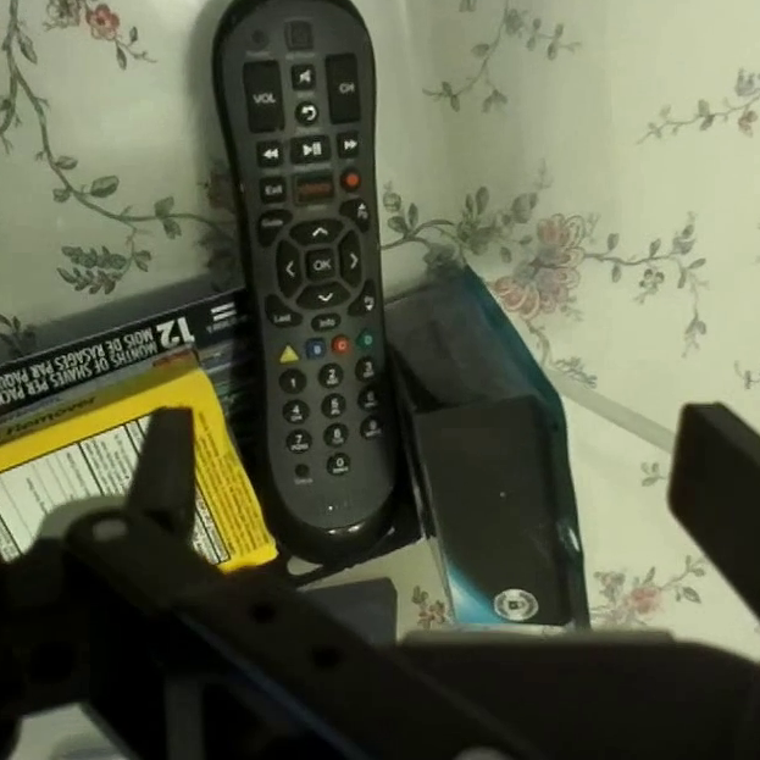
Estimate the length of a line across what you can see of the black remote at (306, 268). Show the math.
True size ≈ 4.5 cm
Edge pixels: (245, 272), (379, 265)
Apparent size = √((379 − 245)² + (272 − 265)²) = 134 px
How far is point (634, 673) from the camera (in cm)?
9.1
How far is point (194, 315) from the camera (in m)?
0.30
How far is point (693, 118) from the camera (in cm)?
33.7
